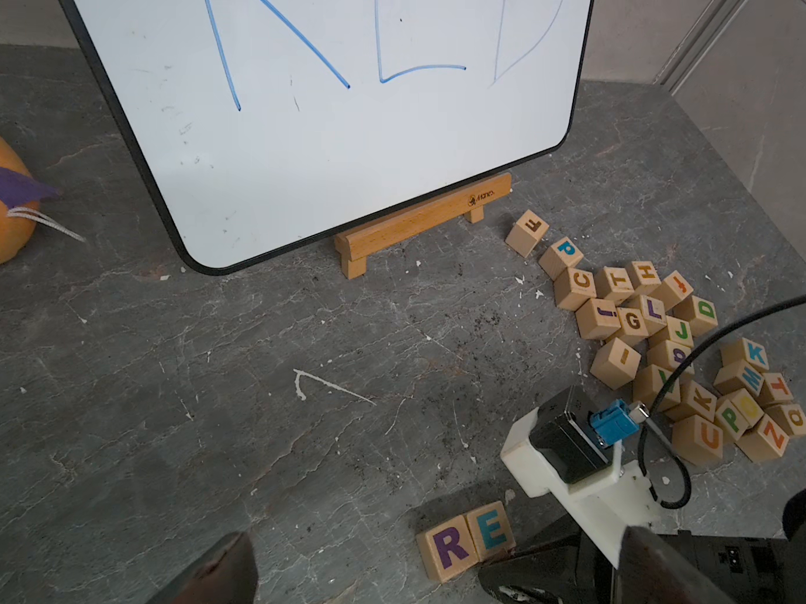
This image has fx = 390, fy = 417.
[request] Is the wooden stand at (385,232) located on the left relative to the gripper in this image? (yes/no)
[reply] yes
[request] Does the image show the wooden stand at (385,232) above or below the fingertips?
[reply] above
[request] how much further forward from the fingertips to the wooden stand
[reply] 26.3 cm
